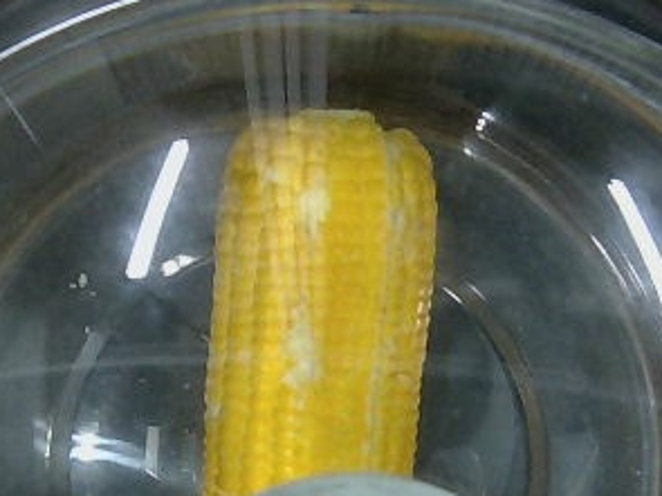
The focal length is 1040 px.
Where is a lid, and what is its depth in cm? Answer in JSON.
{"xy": [41, 212], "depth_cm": 22.8}
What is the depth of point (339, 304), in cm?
22.7
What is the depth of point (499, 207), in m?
0.25
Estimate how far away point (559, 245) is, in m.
0.25
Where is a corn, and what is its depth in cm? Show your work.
Position in the image: (326, 241)
Endpoints: (213, 309), (426, 322)
Size in the image = √((426 - 213)² + (322 - 309)²) = 213 px
Real size ≈ 4.8 cm
Distance = focal length · real size / size in the image = 1040 · 4.8 / 213 = 23.4 cm
